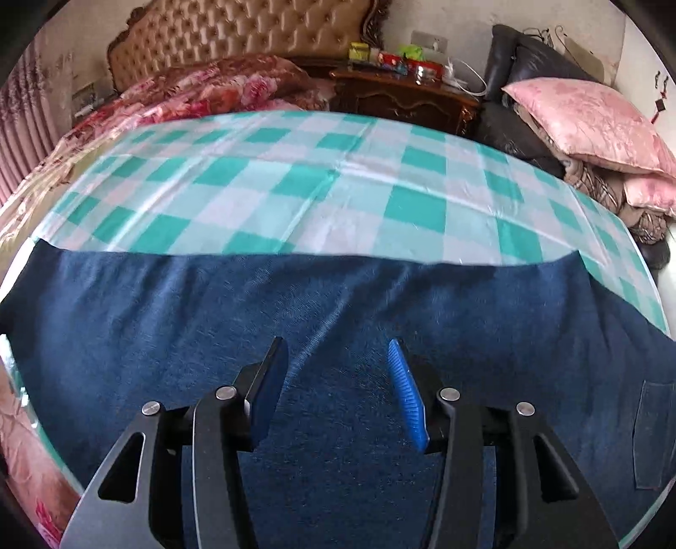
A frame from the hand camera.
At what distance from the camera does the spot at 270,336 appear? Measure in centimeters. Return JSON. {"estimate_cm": 14.1}
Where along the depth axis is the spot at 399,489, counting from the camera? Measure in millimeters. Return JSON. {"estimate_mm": 99}
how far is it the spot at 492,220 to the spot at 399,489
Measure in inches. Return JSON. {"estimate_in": 9.5}
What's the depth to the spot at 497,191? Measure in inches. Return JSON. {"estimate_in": 10.2}
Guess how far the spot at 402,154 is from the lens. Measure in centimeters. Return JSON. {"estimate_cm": 29.0}
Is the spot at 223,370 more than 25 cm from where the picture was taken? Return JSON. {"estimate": false}
